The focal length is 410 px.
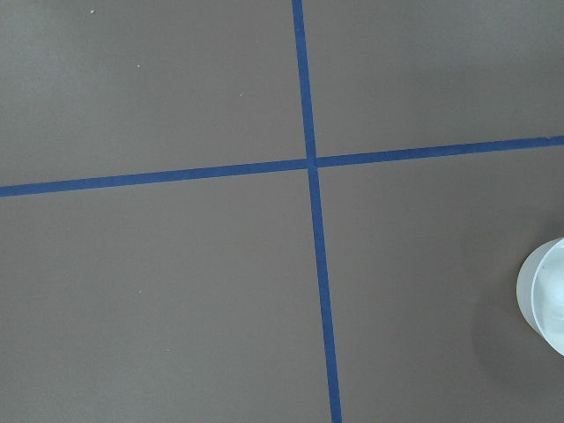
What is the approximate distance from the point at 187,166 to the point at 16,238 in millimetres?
177

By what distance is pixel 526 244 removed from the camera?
1.297 ft

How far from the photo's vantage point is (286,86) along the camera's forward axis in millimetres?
397

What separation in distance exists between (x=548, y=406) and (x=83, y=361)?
0.447m

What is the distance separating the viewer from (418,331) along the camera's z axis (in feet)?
1.286

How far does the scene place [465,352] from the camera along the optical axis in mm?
392

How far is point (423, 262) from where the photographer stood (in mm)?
394

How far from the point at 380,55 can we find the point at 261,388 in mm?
340

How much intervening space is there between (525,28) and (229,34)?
29.0 cm

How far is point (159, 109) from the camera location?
0.395 meters

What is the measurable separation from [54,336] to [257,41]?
0.342 metres

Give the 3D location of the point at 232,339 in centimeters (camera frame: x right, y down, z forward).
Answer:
(-4.8, 12.0, 38.9)

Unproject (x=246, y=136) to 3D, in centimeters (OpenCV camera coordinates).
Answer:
(-3.5, -7.5, 39.5)

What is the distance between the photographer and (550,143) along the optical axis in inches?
15.67

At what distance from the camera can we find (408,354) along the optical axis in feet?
1.283

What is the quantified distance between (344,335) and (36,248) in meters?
0.304

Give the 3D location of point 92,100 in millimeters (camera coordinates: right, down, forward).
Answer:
(-182, -110, 394)

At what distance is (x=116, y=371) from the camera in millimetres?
387
